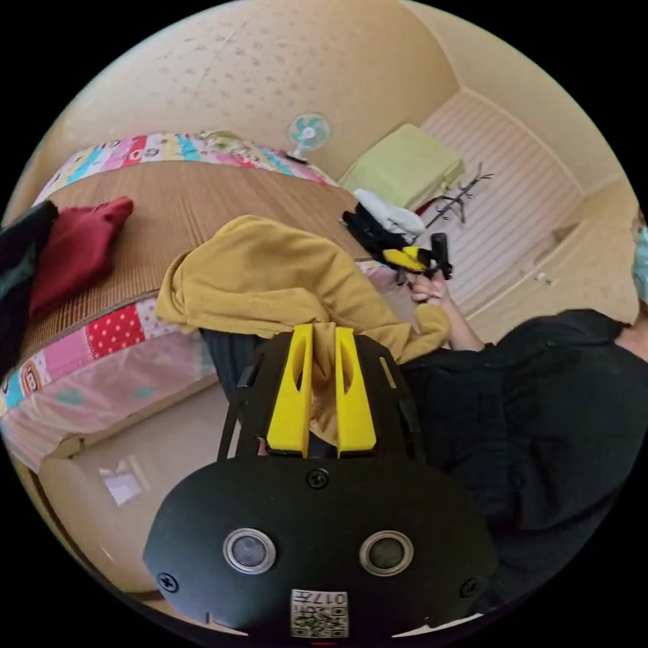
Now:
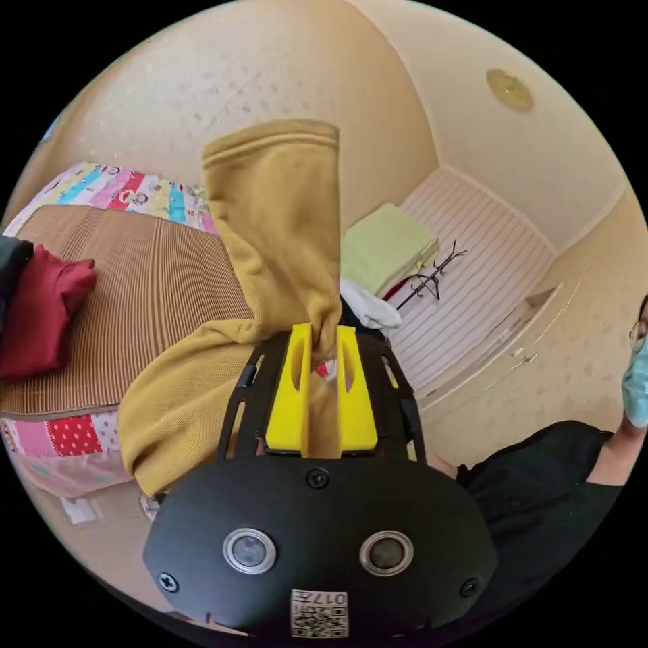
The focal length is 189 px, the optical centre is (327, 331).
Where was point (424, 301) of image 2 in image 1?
[449, 224]
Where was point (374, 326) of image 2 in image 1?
[397, 230]
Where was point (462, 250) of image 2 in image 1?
[489, 173]
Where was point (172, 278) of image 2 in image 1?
[202, 198]
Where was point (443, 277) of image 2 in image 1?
[469, 200]
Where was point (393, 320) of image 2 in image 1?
[416, 226]
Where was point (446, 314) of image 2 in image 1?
[472, 238]
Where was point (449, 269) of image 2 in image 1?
[475, 192]
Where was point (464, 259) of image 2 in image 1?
[490, 183]
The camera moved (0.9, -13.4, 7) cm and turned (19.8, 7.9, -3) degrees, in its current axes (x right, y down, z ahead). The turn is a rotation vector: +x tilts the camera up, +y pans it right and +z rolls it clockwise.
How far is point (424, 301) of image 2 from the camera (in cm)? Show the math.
Same point in image 1: (449, 224)
Lens distortion: too large to triangulate
Depth by eye ≈ 236.0 cm
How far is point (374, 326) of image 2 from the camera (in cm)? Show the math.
Same point in image 1: (397, 230)
Lens distortion: too large to triangulate
Depth by eye ≈ 84.1 cm
